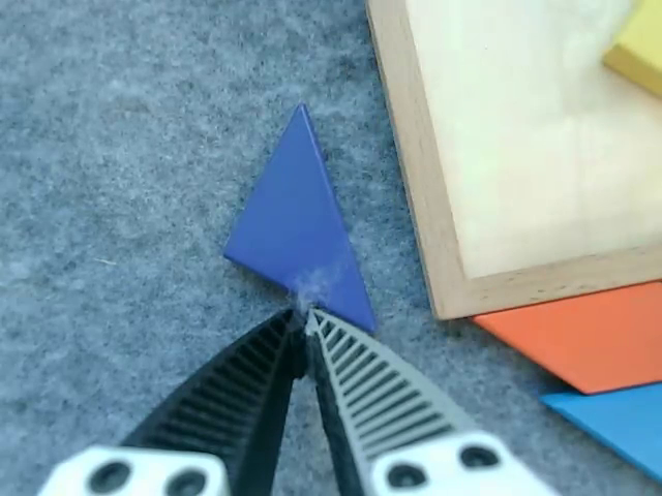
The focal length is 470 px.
What is the distance between the point at (309, 144) and the point at (303, 216), measured point to point (inches)?
0.8 in
Can you measure the point at (414, 149) to the point at (507, 146) (inches)?
1.0 in
Not the pixel distance, the real one: how far is the point at (360, 154) from the point at (462, 152) (inches)?
1.1 in
Could you estimate how far the point at (360, 154) is from the camera (inches)?
5.2 in
Find out if the point at (309, 144) is farther than 7.9 in from the camera
nope
does the point at (492, 424) exceed 8 in in distance from the camera
nope
